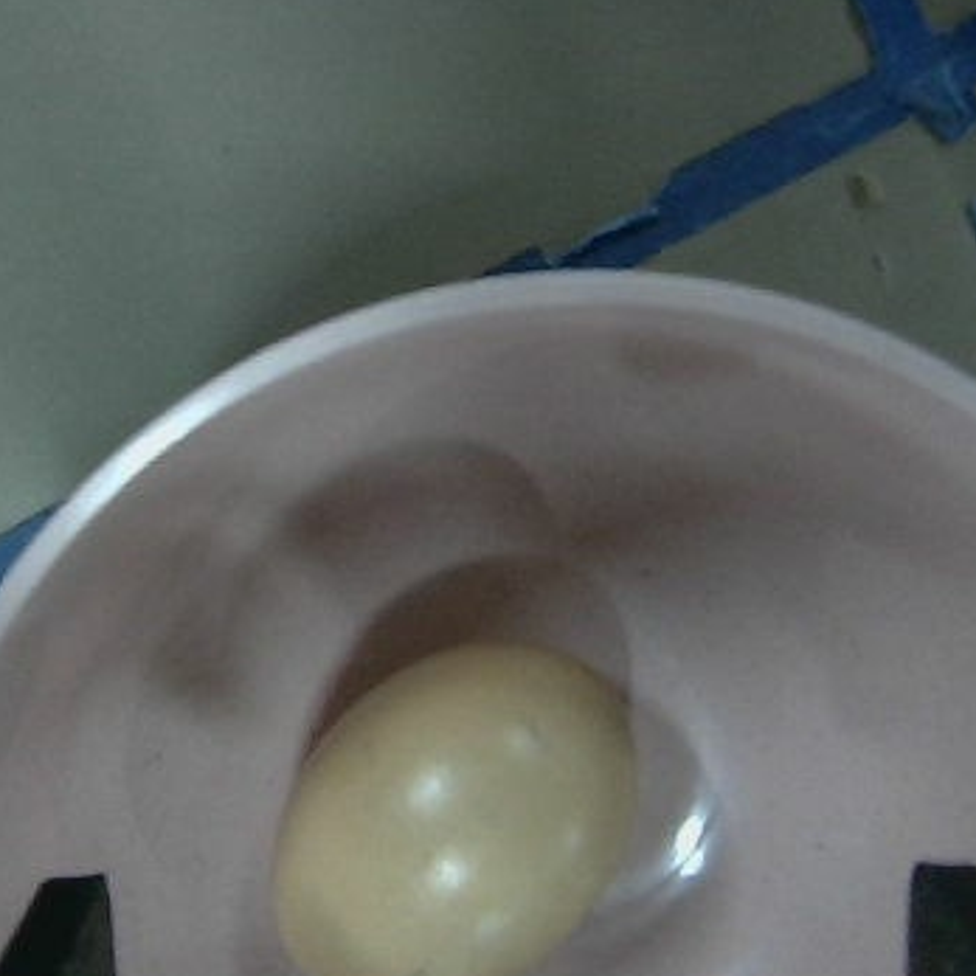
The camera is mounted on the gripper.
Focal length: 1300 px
| the brown egg at 454,822 sideways distance from gripper | 0.5 cm left |
| forward gap from the gripper tips along the tool axis to the brown egg at 454,822 | 1.4 cm |
